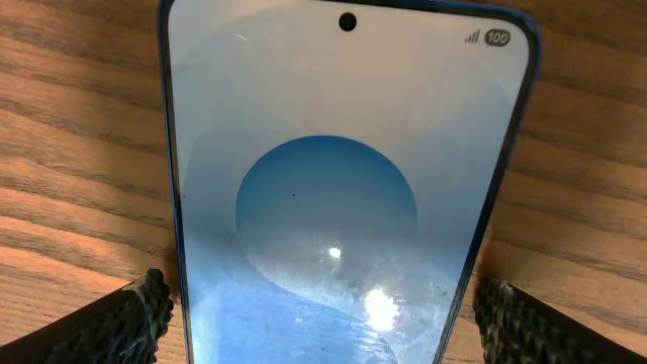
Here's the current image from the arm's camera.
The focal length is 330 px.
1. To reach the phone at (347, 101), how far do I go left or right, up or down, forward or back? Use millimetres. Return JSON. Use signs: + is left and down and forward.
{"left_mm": -5, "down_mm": -57, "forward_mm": -3}
